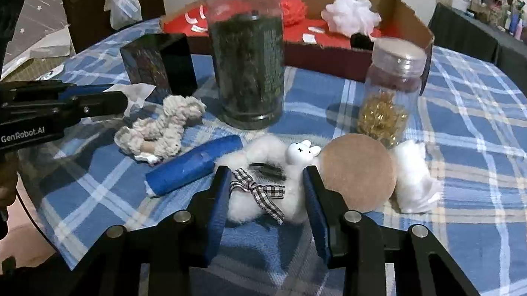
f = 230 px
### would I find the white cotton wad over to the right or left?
Right.

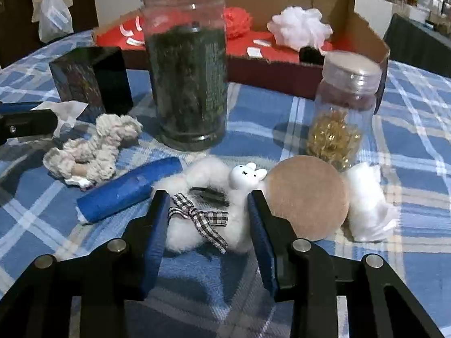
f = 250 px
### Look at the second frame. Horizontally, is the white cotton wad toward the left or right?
Right.

